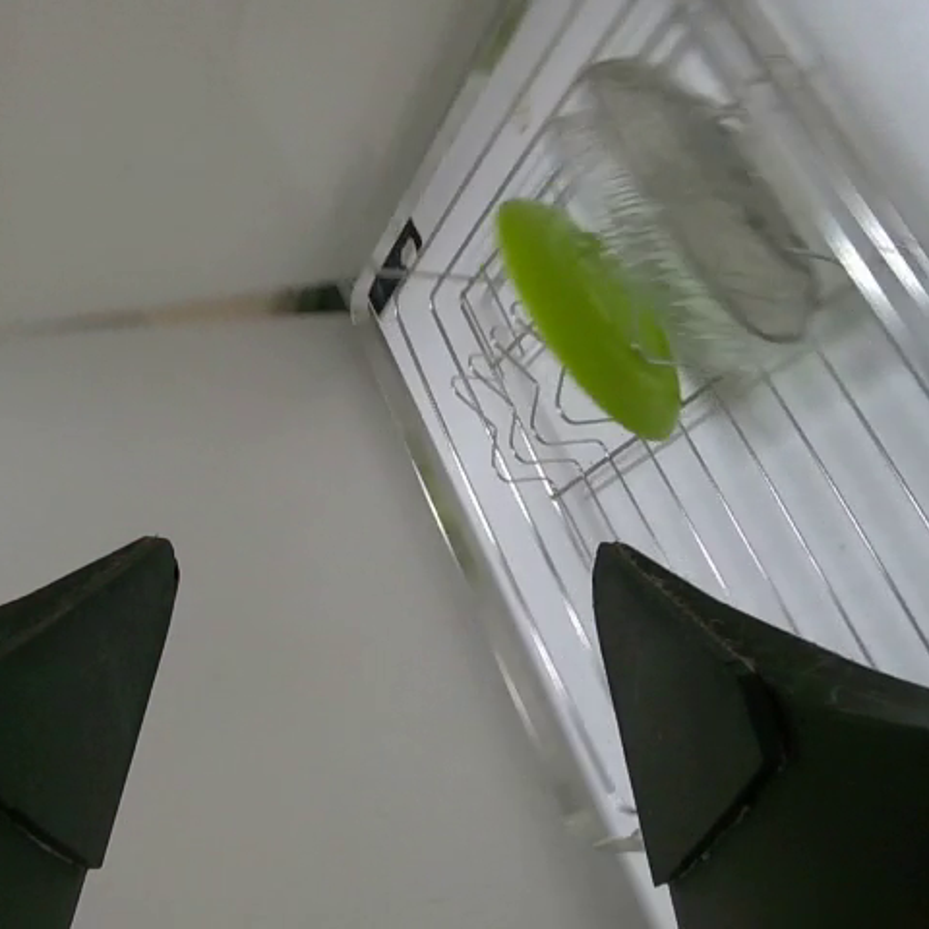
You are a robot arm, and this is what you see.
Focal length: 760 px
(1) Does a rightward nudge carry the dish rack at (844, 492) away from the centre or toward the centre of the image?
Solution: away from the centre
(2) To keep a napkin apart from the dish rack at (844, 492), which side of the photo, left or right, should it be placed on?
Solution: left
